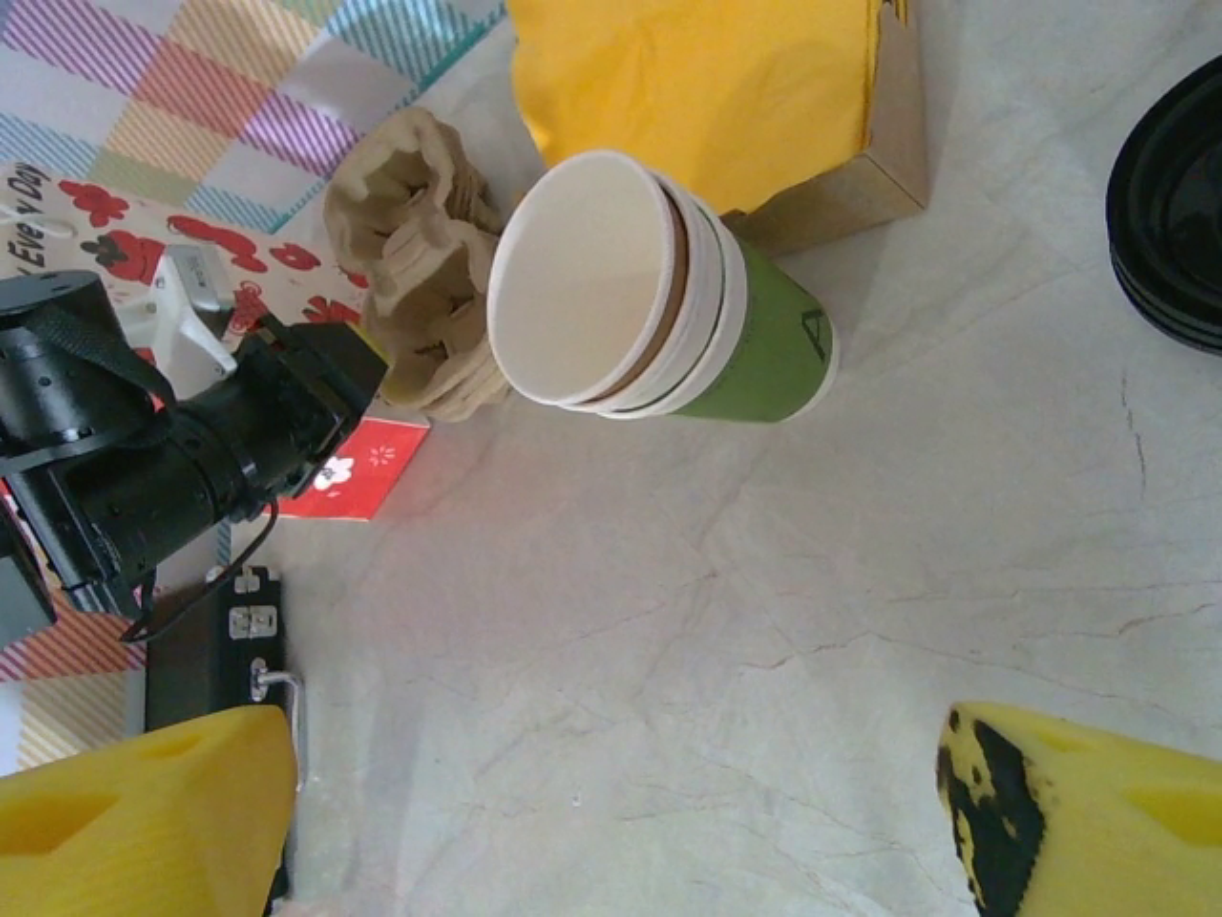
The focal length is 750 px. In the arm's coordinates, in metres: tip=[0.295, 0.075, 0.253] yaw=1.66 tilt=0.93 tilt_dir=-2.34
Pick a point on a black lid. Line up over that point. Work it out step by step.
Black lid: at (1165, 191)
Going straight down, the gripper lands at: (1058, 650)
Gap right in the picture ≈ 0.055 m
Gap up in the picture ≈ 0.139 m
Picture right, in the arm's axes = (cos(yaw), sin(yaw)) = (cos(1.66), sin(1.66)) = (-0.089, 0.996)
Picture up, in the arm's axes = (-sin(yaw), cos(yaw)) = (-0.996, -0.089)
Move = gap right × picture right + gap up × picture up = 0.055 × (-0.089, 0.996) + 0.139 × (-0.996, -0.089) = (-0.143, 0.042) m
Goal = tip + move = (0.295, 0.075) + (-0.143, 0.042) = (0.152, 0.117) m
Distance to move = √((-0.143)² + 0.042²) = 0.149 m
Lined up to begin with (within 0.02 m)? 0.149 ≥ 0.02, so no
